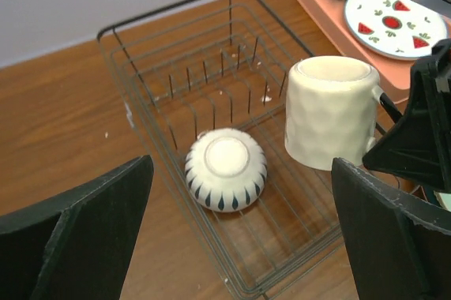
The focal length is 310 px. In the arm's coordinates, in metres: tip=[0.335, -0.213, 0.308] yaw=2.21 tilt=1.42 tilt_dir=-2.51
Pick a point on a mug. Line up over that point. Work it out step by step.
Mug: at (332, 111)
Going straight down, the gripper lands at: (236, 257)
Offset right in the picture ≈ 0.076 m
Offset up in the picture ≈ 0.083 m
Picture right, in the arm's axes = (cos(yaw), sin(yaw)) = (cos(2.21), sin(2.21)) = (-0.597, 0.803)
Picture up, in the arm's axes = (-sin(yaw), cos(yaw)) = (-0.803, -0.597)
Move = offset right × picture right + offset up × picture up = 0.076 × (-0.597, 0.803) + 0.083 × (-0.803, -0.597) = (-0.112, 0.011) m
Goal = tip + move = (0.335, -0.213) + (-0.112, 0.011) = (0.223, -0.202) m
Length of the move = √((-0.112)² + 0.011²) = 0.113 m
Lined up to begin with (within 0.02 m)? 0.113 ≥ 0.02, so no
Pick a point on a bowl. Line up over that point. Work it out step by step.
Bowl: at (227, 170)
Going straight down, the gripper lands at: (236, 257)
Offset right in the picture ≈ -0.015 m
Offset up in the picture ≈ 0.087 m
Picture right, in the arm's axes = (cos(yaw), sin(yaw)) = (cos(2.21), sin(2.21)) = (-0.597, 0.803)
Picture up, in the arm's axes = (-sin(yaw), cos(yaw)) = (-0.803, -0.597)
Move = offset right × picture right + offset up × picture up = -0.015 × (-0.597, 0.803) + 0.087 × (-0.803, -0.597) = (-0.061, -0.064) m
Goal = tip + move = (0.335, -0.213) + (-0.061, -0.064) = (0.274, -0.277) m
Length of the move = √((-0.061)² + (-0.064)²) = 0.088 m
Lined up to begin with (within 0.02 m)? 0.088 ≥ 0.02, so no
